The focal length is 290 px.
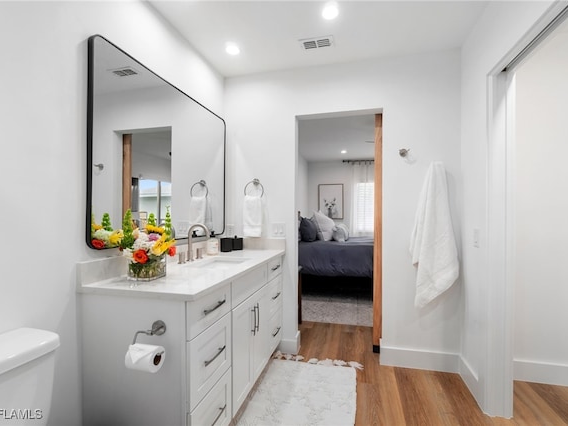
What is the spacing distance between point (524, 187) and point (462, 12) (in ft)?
4.14

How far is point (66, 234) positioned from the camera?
1.33 metres

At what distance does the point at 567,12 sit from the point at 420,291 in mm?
1764

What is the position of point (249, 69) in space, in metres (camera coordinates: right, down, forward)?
(-0.30, -1.28, 2.59)

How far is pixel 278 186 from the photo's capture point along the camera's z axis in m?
2.58

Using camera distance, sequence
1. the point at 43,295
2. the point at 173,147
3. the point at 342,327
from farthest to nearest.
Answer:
the point at 342,327 → the point at 173,147 → the point at 43,295

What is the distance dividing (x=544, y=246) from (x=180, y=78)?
9.41 feet

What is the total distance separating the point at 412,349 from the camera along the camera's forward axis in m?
2.29

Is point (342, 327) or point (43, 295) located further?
point (342, 327)

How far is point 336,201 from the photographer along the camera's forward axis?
22.2ft

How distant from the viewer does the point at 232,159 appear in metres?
2.70

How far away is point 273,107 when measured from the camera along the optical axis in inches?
103

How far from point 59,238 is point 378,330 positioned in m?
2.38

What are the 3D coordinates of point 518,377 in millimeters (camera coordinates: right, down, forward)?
(1702, 1192, 2044)

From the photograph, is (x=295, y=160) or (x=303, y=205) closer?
(x=295, y=160)

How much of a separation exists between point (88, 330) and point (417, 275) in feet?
6.88

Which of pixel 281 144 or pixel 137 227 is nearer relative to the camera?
pixel 137 227

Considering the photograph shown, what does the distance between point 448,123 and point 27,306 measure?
108 inches

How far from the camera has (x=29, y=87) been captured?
3.90 feet

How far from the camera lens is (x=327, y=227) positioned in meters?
4.83

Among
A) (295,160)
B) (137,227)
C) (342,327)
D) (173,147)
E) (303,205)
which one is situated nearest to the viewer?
(137,227)

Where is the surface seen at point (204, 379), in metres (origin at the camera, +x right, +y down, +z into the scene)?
(-0.36, 0.75, 1.32)

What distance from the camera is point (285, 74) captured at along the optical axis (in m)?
2.59
